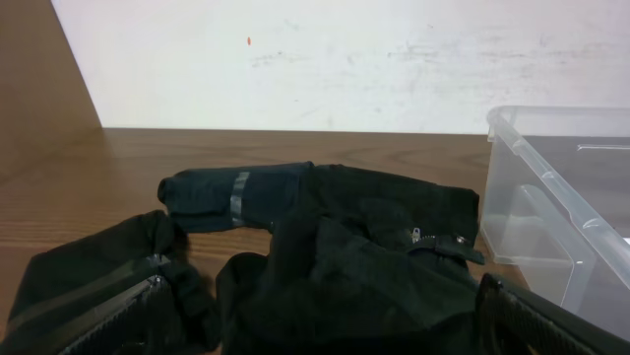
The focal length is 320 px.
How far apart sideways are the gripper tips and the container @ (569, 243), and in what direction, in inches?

6.2 inches right

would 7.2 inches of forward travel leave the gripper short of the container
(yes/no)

no

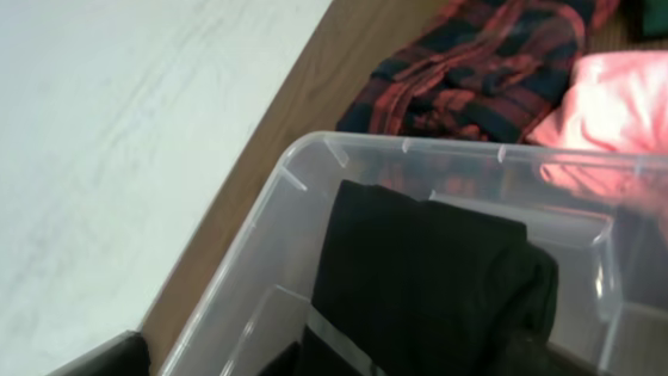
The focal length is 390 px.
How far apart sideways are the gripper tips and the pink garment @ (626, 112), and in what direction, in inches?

8.0 inches right

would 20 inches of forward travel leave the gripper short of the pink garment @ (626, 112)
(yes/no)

no

